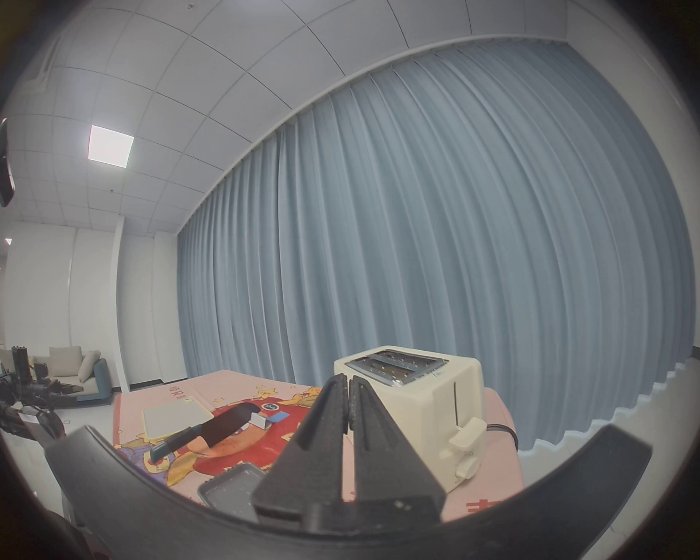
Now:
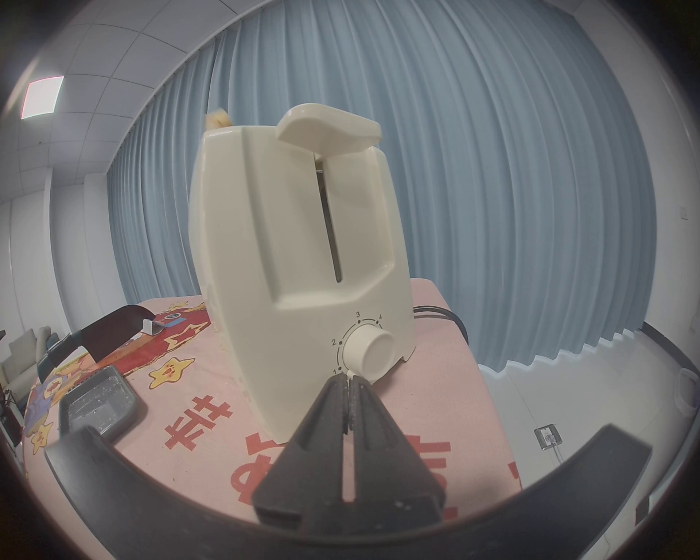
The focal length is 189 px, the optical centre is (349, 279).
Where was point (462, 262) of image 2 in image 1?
[518, 345]
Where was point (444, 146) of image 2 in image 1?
[494, 237]
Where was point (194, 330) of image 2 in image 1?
hidden
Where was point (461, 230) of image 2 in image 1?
[516, 316]
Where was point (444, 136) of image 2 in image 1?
[492, 228]
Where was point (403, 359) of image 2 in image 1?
[479, 463]
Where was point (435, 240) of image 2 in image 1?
[492, 327]
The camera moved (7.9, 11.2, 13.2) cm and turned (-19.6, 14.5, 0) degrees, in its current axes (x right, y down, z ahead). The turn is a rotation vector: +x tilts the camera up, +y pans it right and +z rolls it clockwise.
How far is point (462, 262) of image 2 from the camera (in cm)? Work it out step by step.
Same point in image 1: (518, 345)
Lens distortion: too large to triangulate
Estimated depth: about 78.4 cm
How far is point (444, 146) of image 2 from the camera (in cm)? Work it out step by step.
Same point in image 1: (494, 237)
Lens distortion: too large to triangulate
Estimated depth: about 66.9 cm
